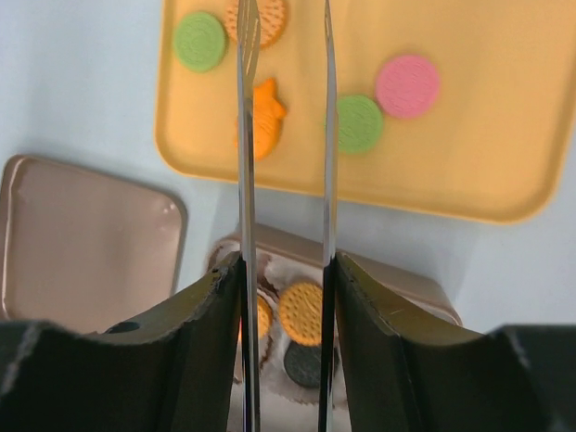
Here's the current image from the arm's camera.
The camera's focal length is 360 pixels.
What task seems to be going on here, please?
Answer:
Picking up or sorting small pieces
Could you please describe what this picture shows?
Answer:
A two-fingered gripper is held above a light surface with a yellow-orange tray of colourful, mostly round pieces, an empty brownish tray, and a container holding more round pieces.
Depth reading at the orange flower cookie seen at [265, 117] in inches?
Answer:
The orange flower cookie seen at [265, 117] sits about 10.8 inches away.
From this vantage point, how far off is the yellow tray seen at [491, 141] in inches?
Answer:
Roughly 10.2 inches from the viewpoint.
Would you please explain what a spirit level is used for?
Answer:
A spirit level is used to check whether a surface is perfectly horizontal or vertical.
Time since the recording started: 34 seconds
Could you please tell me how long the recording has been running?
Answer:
34 seconds
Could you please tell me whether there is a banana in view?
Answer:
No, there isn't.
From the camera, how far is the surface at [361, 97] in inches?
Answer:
The camera is 10.5 inches from the surface at [361, 97].
